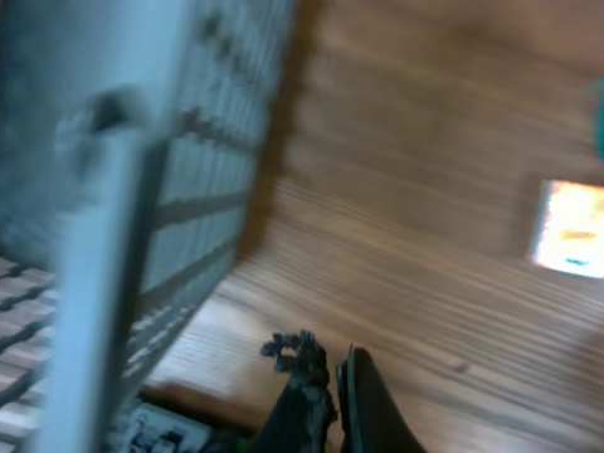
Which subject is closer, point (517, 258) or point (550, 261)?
point (550, 261)

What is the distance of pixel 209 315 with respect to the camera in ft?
1.281

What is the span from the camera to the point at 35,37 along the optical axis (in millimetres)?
373

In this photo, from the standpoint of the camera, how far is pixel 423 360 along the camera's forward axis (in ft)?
1.206

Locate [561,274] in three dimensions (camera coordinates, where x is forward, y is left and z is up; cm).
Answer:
(34.5, -23.3, -4.4)

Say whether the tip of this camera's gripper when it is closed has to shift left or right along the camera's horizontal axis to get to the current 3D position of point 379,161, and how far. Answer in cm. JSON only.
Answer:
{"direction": "right", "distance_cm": 6.2}

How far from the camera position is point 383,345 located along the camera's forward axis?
37.1 cm

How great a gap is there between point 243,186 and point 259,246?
62 mm

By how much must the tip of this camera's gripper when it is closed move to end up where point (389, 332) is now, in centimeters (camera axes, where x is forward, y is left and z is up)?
(27.5, -7.3, -6.4)

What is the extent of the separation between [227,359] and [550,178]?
13.31 inches

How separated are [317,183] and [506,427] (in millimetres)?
286

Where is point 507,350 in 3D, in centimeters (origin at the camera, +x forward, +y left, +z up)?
(35.6, -18.8, -11.4)

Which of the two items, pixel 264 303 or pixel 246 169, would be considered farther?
pixel 264 303

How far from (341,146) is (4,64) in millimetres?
303

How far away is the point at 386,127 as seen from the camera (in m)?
0.356

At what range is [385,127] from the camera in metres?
0.356

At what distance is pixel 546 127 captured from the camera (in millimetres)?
338

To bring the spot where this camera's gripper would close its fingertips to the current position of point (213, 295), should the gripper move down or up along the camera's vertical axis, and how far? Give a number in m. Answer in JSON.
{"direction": "down", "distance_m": 0.030}

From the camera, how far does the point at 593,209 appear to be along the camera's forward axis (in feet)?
1.018

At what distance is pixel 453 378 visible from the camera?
0.365m

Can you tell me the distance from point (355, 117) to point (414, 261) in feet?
0.455

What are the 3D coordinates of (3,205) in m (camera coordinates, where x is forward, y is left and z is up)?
(0.390, 0.268, 0.019)

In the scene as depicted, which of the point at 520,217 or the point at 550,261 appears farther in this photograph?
the point at 520,217

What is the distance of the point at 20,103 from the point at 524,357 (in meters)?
0.505

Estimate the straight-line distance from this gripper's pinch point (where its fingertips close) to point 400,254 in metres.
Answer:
0.280
